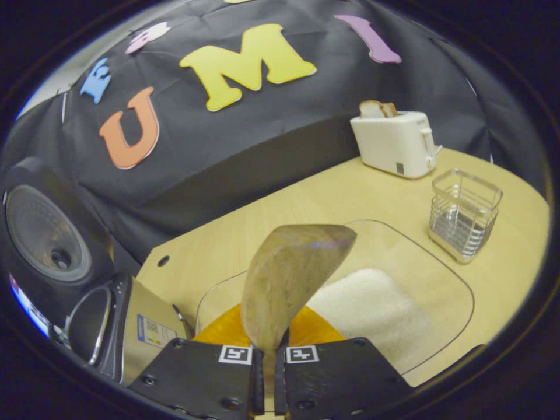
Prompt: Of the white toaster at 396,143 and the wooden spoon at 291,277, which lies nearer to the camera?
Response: wooden spoon

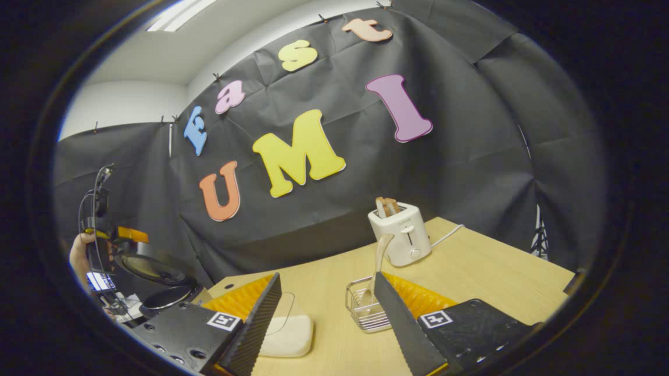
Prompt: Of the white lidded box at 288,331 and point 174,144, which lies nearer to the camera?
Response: white lidded box at 288,331

